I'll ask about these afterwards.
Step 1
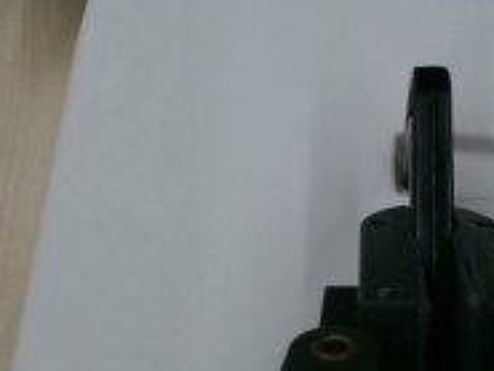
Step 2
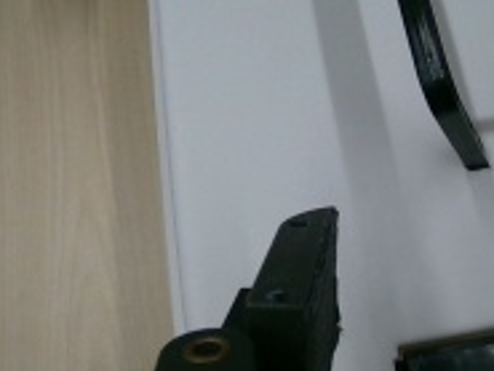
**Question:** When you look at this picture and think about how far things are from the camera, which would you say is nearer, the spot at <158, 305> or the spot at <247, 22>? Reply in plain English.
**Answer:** That would be the spot at <247, 22>.

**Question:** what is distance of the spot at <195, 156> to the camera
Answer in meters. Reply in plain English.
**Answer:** Roughly 0.168 meters.

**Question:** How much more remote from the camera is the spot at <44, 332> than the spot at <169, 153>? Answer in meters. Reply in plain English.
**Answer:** Just about 0.139 meters.

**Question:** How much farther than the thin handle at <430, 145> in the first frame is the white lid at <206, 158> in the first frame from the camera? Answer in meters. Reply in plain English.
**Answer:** About 0.037 meters further away.

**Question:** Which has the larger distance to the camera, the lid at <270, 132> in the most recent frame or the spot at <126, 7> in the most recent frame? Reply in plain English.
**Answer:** Probably the spot at <126, 7> in the most recent frame.

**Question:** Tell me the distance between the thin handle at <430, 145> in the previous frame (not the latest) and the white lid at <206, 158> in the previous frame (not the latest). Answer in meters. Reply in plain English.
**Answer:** Roughly 0.056 meters.

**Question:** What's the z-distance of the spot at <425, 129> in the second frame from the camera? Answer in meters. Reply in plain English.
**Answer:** The depth is 0.161 meters.

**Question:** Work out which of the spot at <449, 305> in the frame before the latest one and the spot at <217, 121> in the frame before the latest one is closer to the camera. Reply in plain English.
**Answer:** That's the spot at <449, 305> in the frame before the latest one.

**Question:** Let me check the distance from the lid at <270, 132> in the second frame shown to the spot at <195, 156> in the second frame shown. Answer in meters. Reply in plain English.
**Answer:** That's roughly 0.022 meters.

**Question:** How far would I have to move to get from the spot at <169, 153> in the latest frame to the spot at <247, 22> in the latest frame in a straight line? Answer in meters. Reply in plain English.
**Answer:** I get 0.048 meters.

